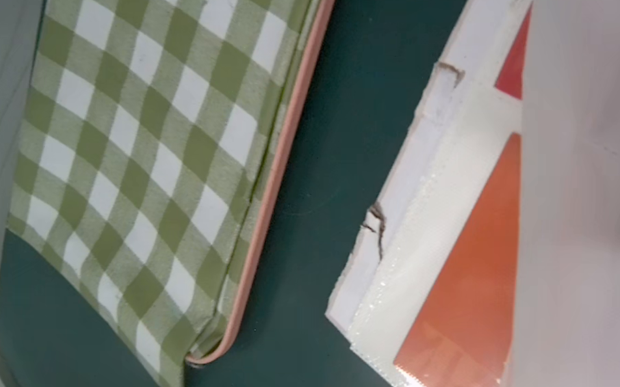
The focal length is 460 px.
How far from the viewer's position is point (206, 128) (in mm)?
266

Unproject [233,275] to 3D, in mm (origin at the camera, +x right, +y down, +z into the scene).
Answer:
(-41, 43, 253)

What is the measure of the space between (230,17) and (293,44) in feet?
0.165

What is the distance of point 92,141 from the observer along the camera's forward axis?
1.089ft

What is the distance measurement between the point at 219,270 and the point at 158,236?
0.057m

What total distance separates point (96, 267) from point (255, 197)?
0.159m

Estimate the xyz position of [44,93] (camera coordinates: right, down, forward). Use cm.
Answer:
(-18.9, -6.4, 35.8)

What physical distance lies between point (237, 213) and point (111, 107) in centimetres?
12.9

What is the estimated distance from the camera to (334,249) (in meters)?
0.224

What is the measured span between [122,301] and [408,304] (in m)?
0.205

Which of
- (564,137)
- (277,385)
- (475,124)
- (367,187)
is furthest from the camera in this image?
(277,385)

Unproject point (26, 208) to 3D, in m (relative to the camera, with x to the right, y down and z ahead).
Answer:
(-0.221, 0.014, 0.383)

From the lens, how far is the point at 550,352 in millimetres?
155

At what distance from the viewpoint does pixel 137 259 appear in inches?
12.09

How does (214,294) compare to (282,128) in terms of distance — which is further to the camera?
(214,294)

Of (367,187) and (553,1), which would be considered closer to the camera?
(553,1)

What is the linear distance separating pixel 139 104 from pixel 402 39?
0.576ft

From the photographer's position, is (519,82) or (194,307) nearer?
(519,82)

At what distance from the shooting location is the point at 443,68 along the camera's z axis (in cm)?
18.7

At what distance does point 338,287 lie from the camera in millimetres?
220

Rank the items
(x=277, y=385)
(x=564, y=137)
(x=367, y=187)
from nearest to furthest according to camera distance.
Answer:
(x=564, y=137), (x=367, y=187), (x=277, y=385)

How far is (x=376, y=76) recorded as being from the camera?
0.213 meters

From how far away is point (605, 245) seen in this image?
146 mm
